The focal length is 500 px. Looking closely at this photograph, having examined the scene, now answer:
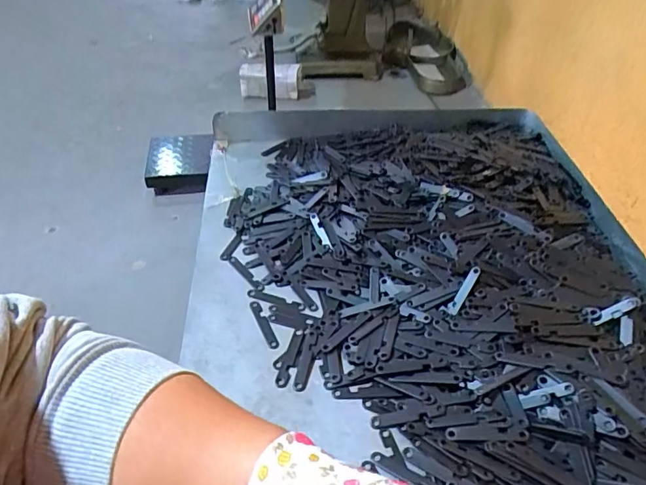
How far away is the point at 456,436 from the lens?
1.090ft

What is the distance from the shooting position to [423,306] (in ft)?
1.34

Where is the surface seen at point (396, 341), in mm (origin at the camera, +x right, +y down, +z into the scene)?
(57, 76, 386)

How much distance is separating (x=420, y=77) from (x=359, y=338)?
7.855 feet

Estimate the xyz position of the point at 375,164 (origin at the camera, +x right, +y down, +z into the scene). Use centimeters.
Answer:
(5.9, -8.7, 56.2)

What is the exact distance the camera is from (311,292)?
0.43 metres

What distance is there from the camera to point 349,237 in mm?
467

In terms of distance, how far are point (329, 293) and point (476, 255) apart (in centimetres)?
13.0

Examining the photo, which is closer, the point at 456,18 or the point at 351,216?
the point at 351,216

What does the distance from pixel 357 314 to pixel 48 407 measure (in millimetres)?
226

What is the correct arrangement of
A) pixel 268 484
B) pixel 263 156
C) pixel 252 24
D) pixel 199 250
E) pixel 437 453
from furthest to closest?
pixel 252 24
pixel 263 156
pixel 199 250
pixel 437 453
pixel 268 484

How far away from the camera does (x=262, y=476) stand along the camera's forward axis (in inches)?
8.94

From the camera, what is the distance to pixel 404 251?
1.484 ft

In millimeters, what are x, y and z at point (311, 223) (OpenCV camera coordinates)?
(-12, -19, 492)

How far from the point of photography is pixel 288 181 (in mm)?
552

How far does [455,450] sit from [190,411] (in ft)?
0.57

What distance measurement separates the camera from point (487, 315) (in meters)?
0.39

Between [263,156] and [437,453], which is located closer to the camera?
[437,453]

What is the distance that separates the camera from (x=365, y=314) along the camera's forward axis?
40.8 centimetres

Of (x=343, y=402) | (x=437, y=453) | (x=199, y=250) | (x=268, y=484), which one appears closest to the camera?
(x=268, y=484)

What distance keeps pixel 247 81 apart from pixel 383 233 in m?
2.09

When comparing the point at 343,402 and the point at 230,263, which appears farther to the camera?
the point at 230,263

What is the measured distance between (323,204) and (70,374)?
11.49 inches
